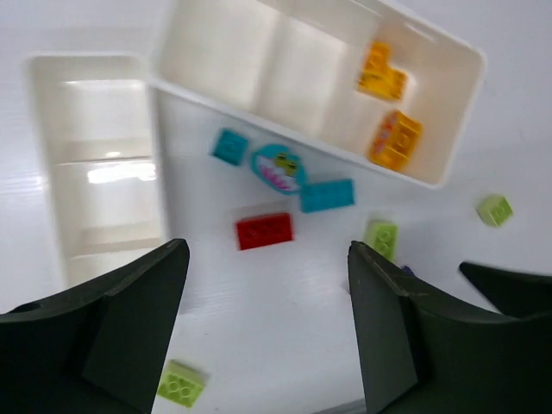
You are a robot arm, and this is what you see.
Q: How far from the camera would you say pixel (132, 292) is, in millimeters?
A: around 97 mm
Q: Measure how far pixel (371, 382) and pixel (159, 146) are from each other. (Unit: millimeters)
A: around 315 mm
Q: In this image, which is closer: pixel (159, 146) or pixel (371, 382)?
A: pixel (371, 382)
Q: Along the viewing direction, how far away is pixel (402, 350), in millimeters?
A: around 77 mm
